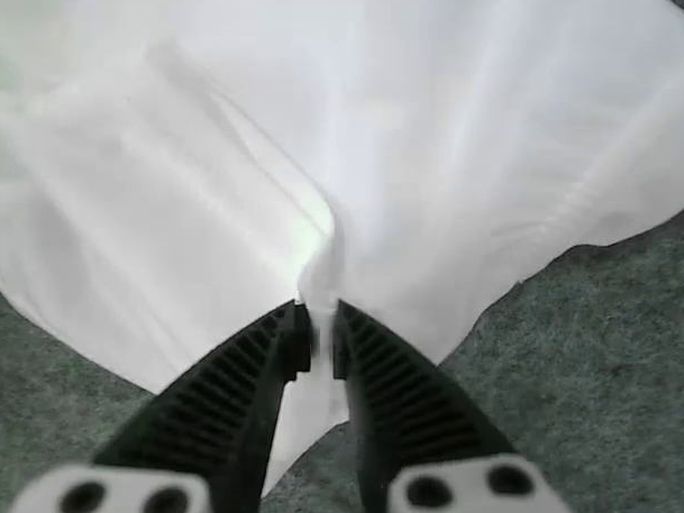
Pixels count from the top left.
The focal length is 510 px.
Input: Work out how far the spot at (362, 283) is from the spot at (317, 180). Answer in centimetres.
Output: around 3.2 centimetres
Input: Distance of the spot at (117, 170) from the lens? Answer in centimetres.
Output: around 14.3 centimetres
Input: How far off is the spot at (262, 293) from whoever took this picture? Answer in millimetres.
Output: around 150 millimetres
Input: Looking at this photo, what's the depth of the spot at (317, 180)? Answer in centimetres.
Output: around 14.2 centimetres
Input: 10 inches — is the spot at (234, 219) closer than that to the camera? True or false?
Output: true
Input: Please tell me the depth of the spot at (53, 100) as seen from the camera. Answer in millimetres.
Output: around 137 millimetres
